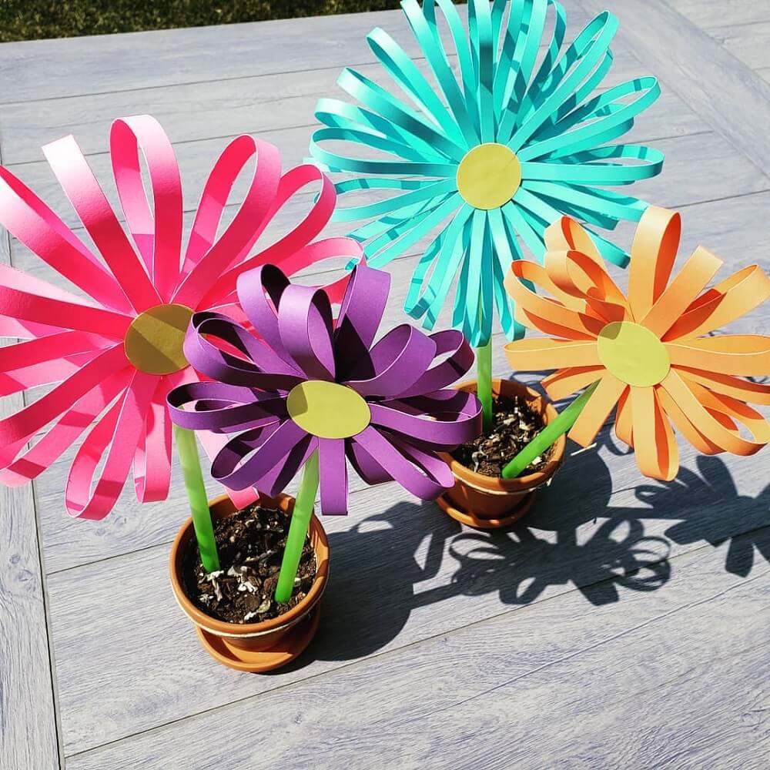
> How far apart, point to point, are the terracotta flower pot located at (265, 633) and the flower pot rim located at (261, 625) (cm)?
Estimated: 0.7 cm.
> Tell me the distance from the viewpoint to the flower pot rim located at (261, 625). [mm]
Depth: 714 mm.
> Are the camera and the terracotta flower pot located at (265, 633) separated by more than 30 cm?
yes
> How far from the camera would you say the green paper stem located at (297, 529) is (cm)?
About 69.9 cm from the camera.
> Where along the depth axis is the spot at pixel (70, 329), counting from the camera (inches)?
24.3 in.
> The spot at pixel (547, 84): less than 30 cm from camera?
no
